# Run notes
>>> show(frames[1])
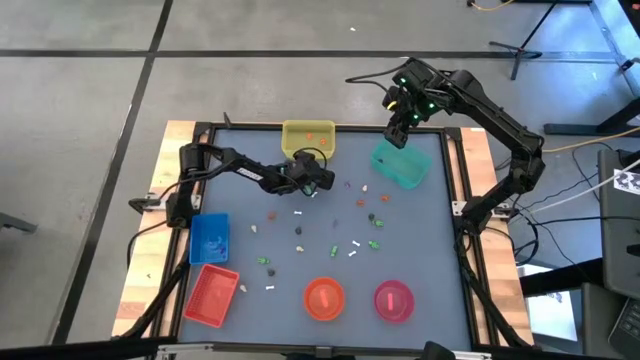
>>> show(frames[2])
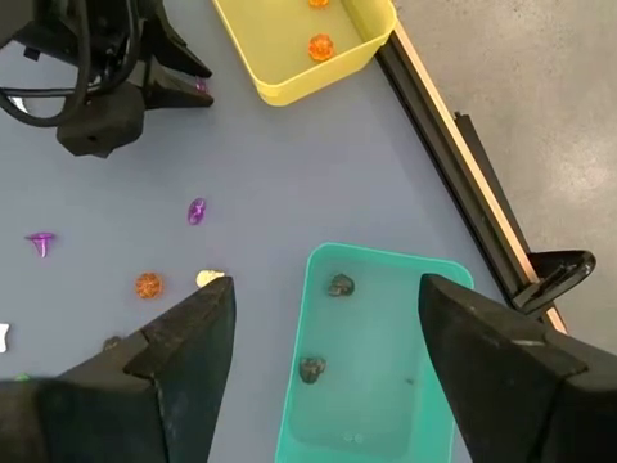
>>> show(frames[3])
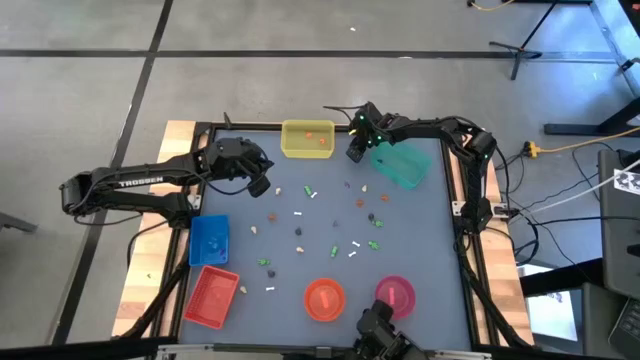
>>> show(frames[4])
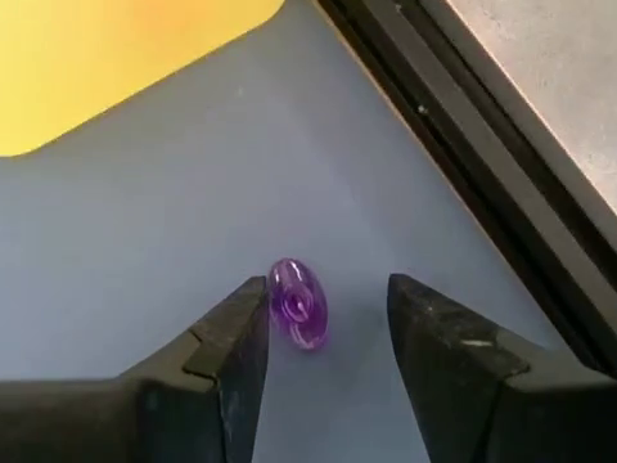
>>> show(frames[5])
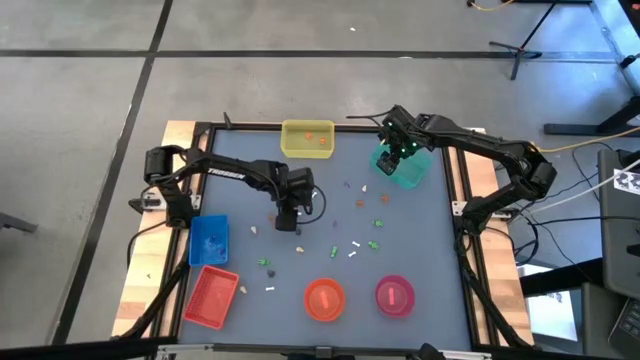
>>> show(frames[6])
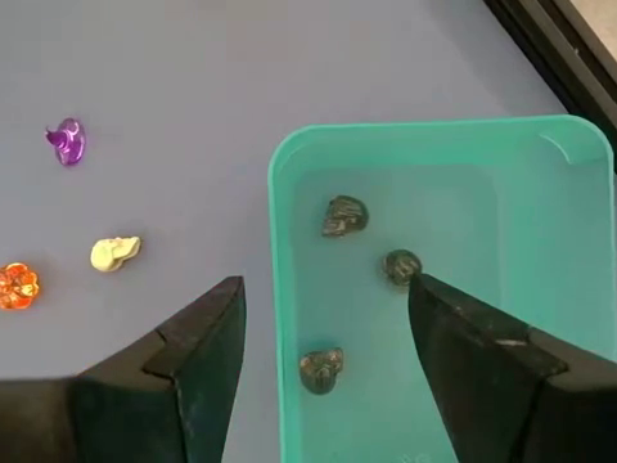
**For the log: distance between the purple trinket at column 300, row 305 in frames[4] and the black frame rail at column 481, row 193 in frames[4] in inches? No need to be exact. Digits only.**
2

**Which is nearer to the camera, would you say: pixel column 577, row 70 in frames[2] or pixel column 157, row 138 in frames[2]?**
pixel column 157, row 138 in frames[2]

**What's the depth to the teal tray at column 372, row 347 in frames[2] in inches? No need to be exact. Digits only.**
15

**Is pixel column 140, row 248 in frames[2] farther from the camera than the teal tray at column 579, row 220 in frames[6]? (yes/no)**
Yes

